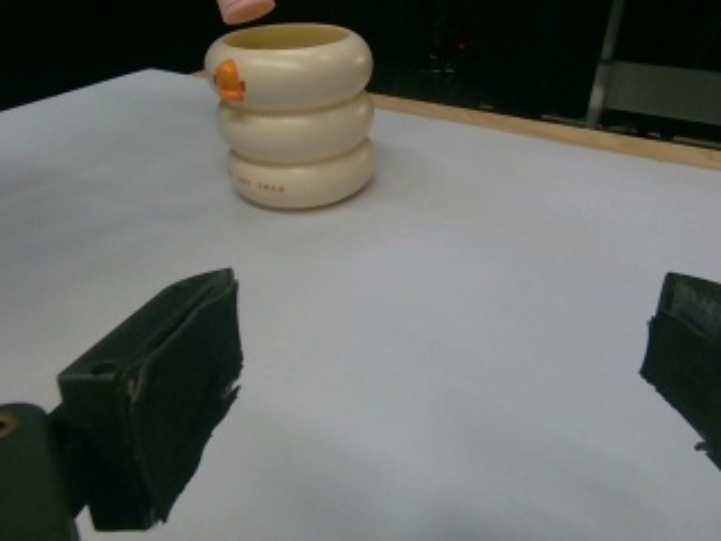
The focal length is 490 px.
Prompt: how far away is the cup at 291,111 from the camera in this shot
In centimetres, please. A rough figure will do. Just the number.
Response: 29

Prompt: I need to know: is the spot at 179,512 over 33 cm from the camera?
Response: no

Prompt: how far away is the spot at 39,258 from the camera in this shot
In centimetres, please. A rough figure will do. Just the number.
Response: 30

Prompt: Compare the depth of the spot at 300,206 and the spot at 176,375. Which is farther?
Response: spot at 300,206

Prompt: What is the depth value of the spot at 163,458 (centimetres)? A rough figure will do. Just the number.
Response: 7

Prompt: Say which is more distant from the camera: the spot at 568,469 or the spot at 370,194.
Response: spot at 370,194

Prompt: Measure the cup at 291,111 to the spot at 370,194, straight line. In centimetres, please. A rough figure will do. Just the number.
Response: 8

